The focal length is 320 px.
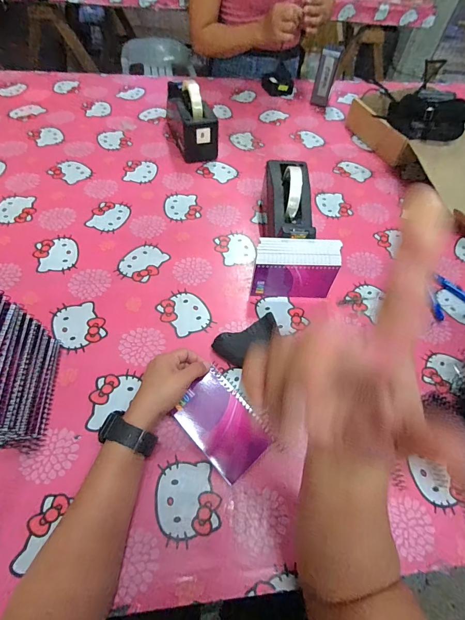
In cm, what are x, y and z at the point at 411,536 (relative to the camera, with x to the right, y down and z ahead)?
(20.9, 26.4, 37.6)

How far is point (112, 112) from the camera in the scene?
84.0 centimetres

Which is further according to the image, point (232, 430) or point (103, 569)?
point (232, 430)

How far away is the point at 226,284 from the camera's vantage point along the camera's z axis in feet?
1.827

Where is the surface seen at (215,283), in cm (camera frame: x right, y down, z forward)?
(-3.0, -4.6, 55.7)

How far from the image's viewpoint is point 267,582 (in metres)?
0.346

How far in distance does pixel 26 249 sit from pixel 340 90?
3.272 ft

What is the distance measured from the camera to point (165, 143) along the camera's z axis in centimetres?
77.8

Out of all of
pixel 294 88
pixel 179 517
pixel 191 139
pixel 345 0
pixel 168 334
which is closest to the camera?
pixel 179 517

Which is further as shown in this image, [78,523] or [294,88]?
[294,88]

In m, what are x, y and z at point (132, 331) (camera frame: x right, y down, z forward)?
(-0.155, 0.034, 0.495)

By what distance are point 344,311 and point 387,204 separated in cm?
32.1

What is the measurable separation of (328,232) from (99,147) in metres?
0.565

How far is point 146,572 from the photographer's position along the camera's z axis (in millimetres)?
344

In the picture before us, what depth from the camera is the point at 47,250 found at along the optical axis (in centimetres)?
57.2

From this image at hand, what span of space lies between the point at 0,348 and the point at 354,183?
736 mm

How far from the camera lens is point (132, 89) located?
916 mm

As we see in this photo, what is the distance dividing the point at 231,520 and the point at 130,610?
12.8 cm

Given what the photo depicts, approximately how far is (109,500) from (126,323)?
0.253 meters

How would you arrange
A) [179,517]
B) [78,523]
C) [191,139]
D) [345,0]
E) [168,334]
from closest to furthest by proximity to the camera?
1. [78,523]
2. [179,517]
3. [168,334]
4. [191,139]
5. [345,0]

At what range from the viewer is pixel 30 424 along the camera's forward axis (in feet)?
1.257

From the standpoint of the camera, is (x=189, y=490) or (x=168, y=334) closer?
(x=189, y=490)

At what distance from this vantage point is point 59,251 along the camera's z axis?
1.870 feet
